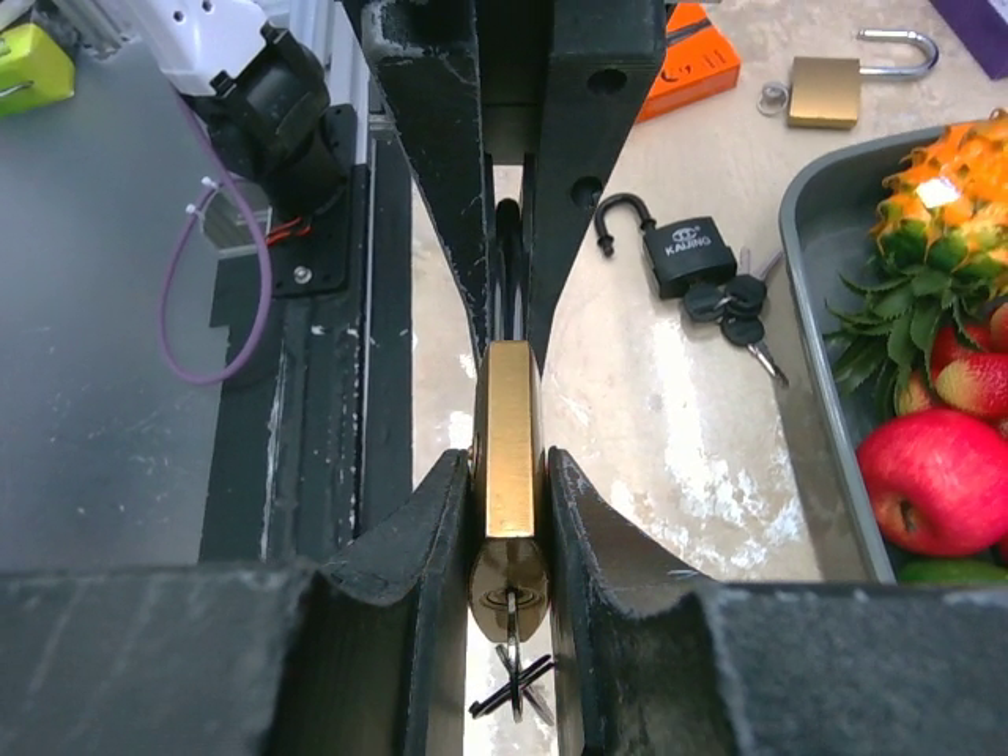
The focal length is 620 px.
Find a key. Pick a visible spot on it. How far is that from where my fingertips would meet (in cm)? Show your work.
Where the fingertips would meet: pixel (510, 462), depth ≈ 14.9 cm
Key: pixel (704, 300), depth ≈ 42.7 cm
Forward = object depth - fingertip depth = 42.7 - 14.9 = 27.8 cm
Right of the fingertips ≈ 13.1 cm
Down from the fingertips ≈ -7.8 cm
Total distance = sqrt(forward^2 + right^2 + down^2) = sqrt(27.8^2 + 13.1^2 + (-7.8)^2) = 31.7 cm
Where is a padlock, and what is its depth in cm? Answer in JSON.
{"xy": [824, 82], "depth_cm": 48.7}
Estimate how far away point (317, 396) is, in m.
0.462
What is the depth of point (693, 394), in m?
0.421
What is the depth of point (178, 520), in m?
0.437
